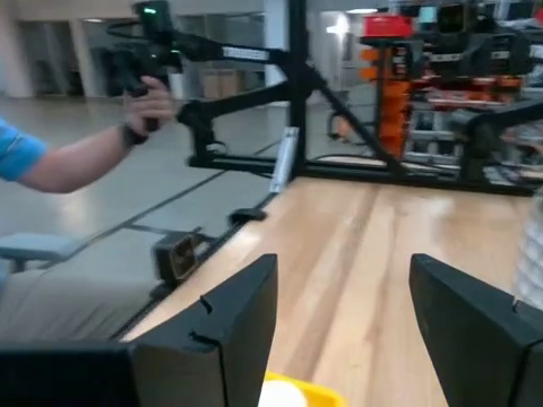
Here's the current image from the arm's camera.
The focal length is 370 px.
How much farther than the surface at 191,315 is the surface at 130,247 from the camera in cm? Round it.
Estimated 229 cm.

How far into the scene is the surface at 455,341, counting from the camera in cm? Round it.
The camera is 8 cm from the surface at 455,341.

Give the 3D distance separating the surface at 440,29 and the surface at 455,341. (in cm) Round it.
About 62 cm.

What's the z-distance of the surface at 440,29 from the camera in cm? Round it.
Maybe 56 cm.

distance camera the surface at 334,40
(in cm) Round it.
476 cm from the camera.

Less than 70 cm between the lens and the surface at 522,43? Yes or no?
Yes

Distance of the surface at 421,137 from the lens in cm? Round it.
Roughly 220 cm.

